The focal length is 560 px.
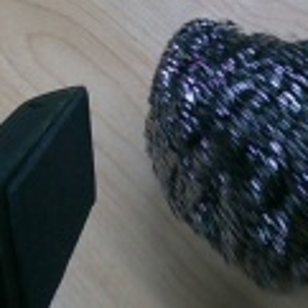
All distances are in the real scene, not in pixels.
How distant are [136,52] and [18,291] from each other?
0.386ft

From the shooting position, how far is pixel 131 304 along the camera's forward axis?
150mm

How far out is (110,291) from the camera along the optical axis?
152 millimetres

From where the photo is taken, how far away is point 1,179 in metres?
0.069

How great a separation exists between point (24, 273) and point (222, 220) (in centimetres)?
5.2

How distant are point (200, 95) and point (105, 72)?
68 mm

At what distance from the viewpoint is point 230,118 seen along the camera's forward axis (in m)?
0.110

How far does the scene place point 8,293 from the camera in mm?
71

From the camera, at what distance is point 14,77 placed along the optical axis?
0.181 metres

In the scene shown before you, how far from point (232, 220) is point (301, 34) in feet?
0.283

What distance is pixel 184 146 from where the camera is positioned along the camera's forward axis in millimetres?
117

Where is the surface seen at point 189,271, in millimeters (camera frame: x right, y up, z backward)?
(10, -31, -150)

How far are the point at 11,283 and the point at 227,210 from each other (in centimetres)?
5.2

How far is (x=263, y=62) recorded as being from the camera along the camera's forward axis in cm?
11.3

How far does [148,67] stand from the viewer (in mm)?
175

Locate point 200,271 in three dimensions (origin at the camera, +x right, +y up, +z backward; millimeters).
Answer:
(13, -31, -150)

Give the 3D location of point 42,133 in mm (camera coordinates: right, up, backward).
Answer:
(-15, 3, -80)
